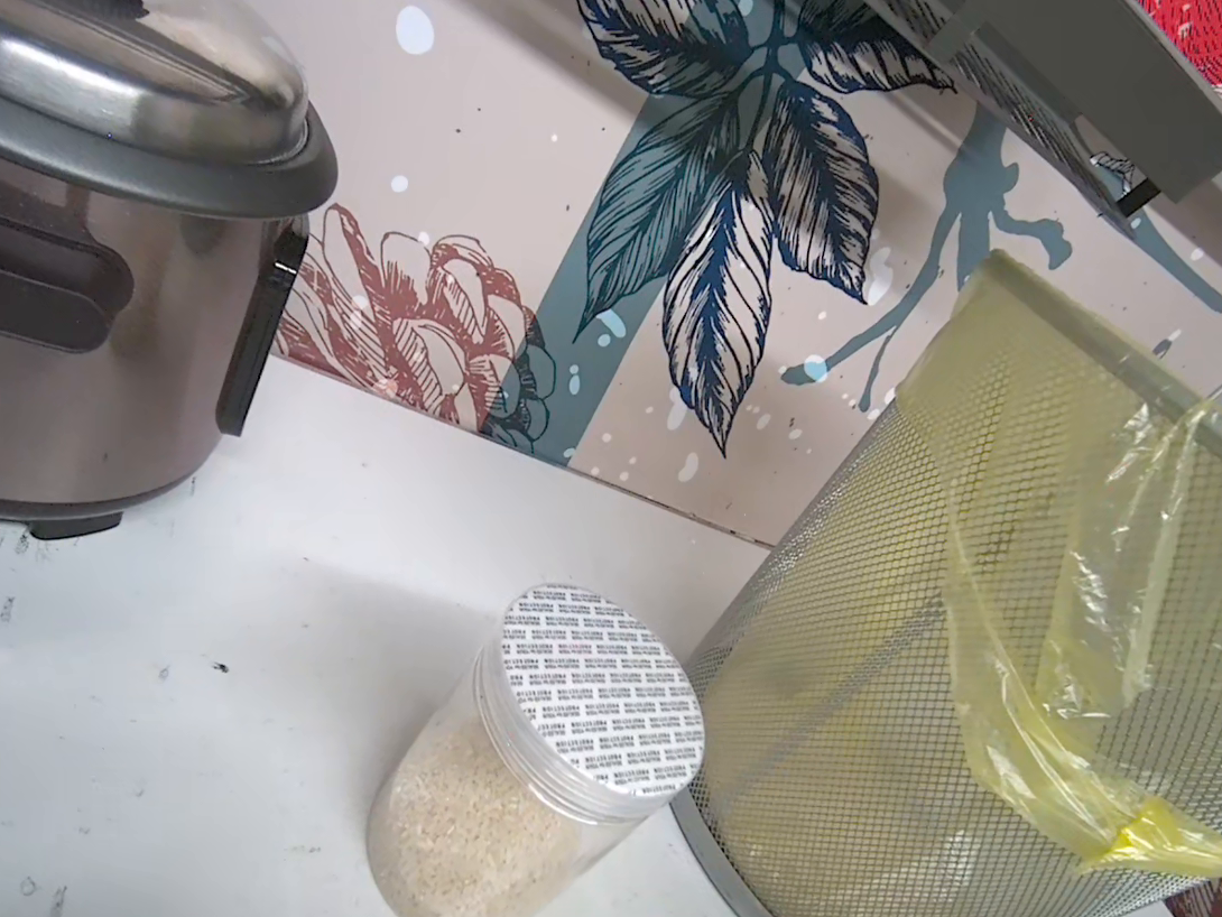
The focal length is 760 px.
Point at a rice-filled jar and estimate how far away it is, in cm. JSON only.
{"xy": [555, 748], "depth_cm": 23.0}
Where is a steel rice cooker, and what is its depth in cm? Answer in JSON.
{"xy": [17, 155], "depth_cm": 21.0}
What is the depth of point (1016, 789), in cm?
27.9
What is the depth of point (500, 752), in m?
0.242
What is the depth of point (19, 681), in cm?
28.7
